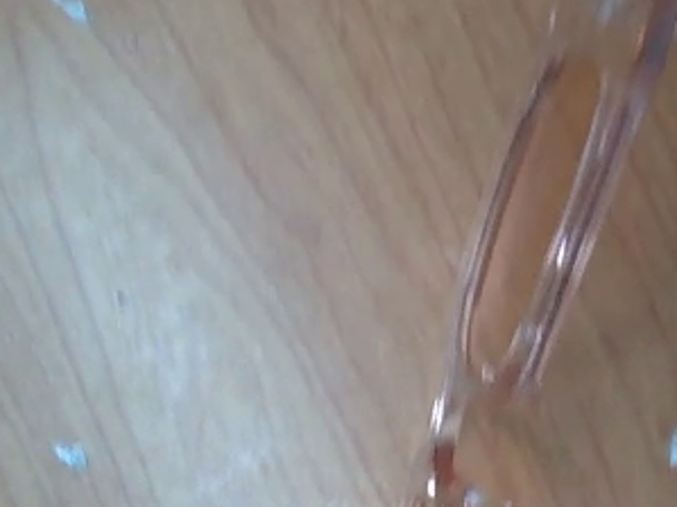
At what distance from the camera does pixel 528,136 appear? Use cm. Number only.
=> 15
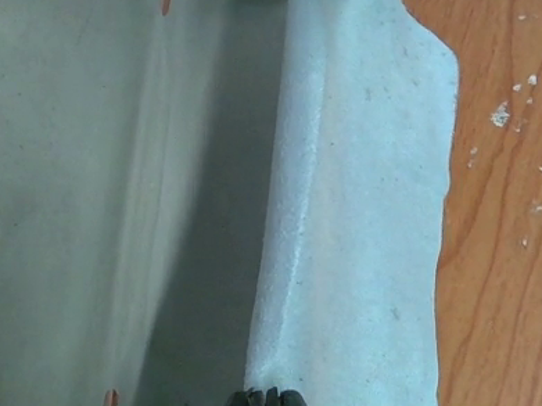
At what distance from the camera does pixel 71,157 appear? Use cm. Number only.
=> 13
